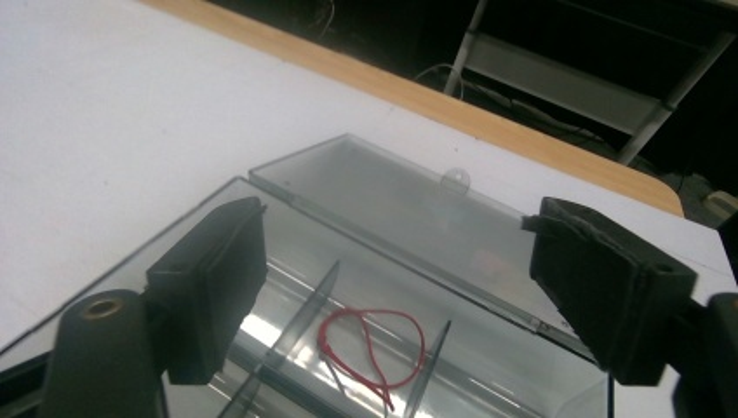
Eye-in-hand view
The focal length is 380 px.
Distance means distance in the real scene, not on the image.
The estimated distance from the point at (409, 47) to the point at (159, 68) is 1.35 meters.
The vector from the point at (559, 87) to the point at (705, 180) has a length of 0.75 meters.
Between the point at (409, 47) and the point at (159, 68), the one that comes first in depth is the point at (159, 68).
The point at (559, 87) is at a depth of 1.48 meters.
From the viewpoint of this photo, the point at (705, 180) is 1.57 meters away.
